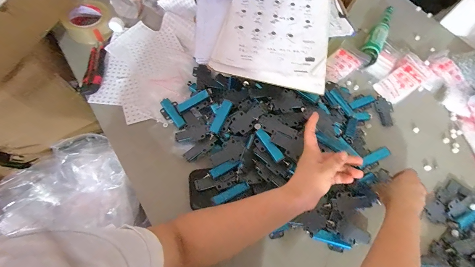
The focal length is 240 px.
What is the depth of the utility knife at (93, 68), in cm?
56.3
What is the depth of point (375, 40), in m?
0.646
